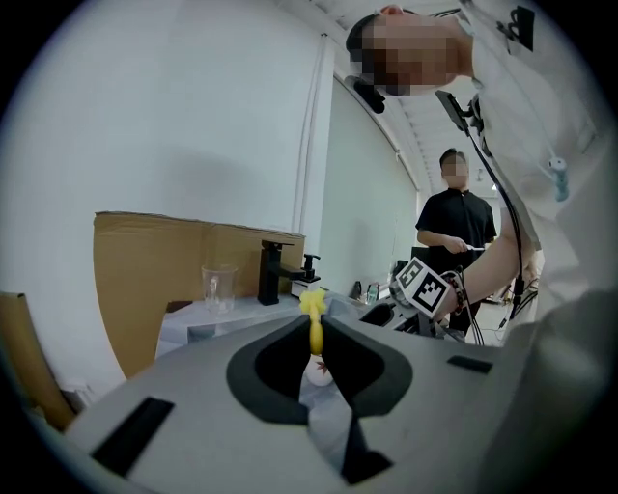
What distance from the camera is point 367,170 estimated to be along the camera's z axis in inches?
52.25

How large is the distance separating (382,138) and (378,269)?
5.739 feet

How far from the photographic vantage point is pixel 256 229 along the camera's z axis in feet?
1.35

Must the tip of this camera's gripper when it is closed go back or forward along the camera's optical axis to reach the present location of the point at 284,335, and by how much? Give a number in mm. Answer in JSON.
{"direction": "back", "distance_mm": 36}

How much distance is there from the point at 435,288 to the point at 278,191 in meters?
0.51

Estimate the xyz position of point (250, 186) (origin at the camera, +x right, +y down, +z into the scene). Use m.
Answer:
(-0.193, -0.187, 0.424)

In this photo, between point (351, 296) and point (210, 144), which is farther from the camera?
point (351, 296)

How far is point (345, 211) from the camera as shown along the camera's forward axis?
3.683ft

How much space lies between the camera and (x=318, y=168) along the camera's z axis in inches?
22.64

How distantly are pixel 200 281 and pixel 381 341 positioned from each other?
0.41m

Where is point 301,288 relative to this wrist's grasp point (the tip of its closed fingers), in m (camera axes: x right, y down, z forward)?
(-0.037, 0.076, 0.314)

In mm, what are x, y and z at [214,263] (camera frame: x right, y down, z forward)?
(-250, 47, 336)

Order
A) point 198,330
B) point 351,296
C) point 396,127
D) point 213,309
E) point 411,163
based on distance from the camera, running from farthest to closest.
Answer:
point 411,163, point 396,127, point 351,296, point 213,309, point 198,330

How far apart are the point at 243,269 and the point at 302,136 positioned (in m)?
0.58

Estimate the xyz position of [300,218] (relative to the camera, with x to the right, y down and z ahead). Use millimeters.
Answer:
(-42, -105, 552)

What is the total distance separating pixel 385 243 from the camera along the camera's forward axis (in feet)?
5.72

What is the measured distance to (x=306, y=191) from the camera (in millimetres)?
548

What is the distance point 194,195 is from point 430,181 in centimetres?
471.7

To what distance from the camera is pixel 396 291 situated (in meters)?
0.26

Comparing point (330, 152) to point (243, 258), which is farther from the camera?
point (330, 152)

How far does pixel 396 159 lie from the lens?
194.6 centimetres

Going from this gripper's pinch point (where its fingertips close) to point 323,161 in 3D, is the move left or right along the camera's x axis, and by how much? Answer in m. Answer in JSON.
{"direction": "right", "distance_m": 0.047}

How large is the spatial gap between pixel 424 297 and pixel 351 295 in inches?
45.42

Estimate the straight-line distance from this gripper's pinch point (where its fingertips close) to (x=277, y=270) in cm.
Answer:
22.9

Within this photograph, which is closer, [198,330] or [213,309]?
[198,330]

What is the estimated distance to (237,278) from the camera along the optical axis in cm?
37.6

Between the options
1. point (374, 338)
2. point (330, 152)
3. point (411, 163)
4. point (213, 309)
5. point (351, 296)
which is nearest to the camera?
point (374, 338)
